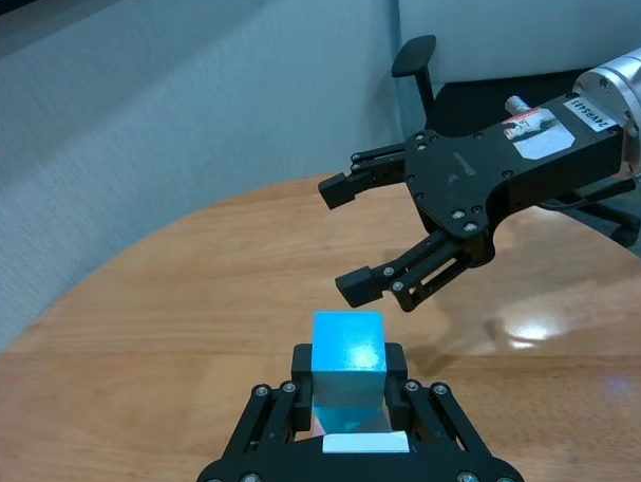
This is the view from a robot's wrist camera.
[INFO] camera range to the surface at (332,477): 95 mm.
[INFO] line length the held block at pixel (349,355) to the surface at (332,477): 71 mm.
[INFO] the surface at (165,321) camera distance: 369 mm.
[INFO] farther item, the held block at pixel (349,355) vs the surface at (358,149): The surface at (358,149).
